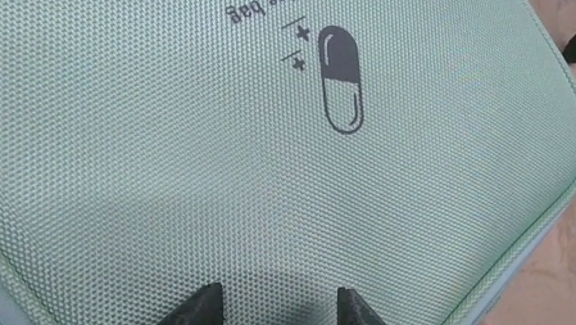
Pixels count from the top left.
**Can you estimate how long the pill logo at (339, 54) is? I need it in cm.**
4.0 centimeters

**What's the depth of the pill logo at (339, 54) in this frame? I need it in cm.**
18.0 centimeters

